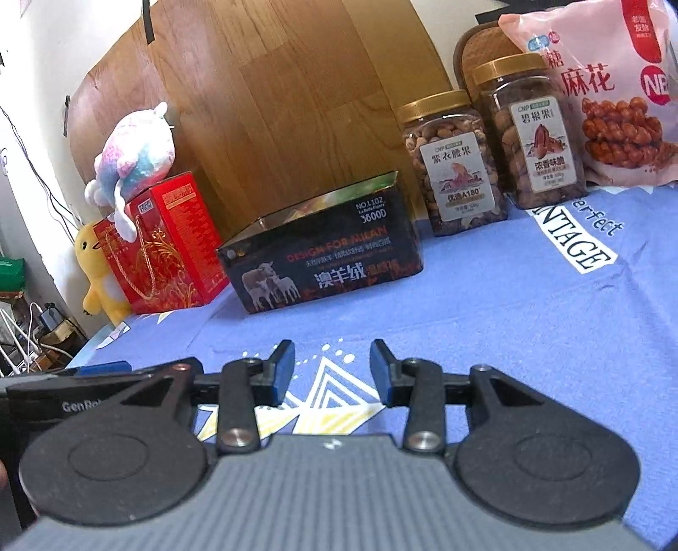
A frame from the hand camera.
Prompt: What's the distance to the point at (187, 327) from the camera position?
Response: About 38.2 cm

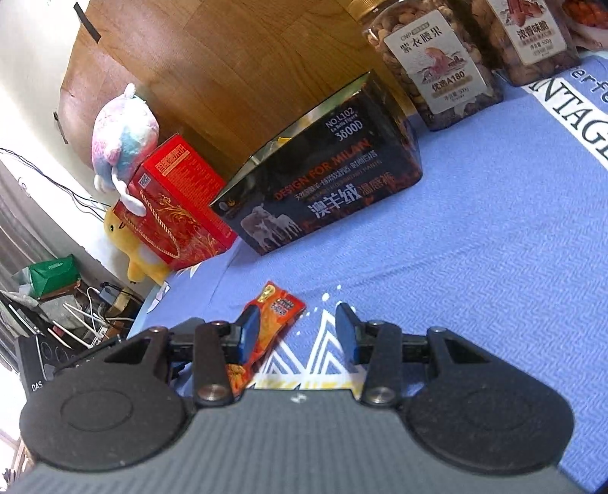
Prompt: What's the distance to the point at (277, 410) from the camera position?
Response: About 5.1 cm

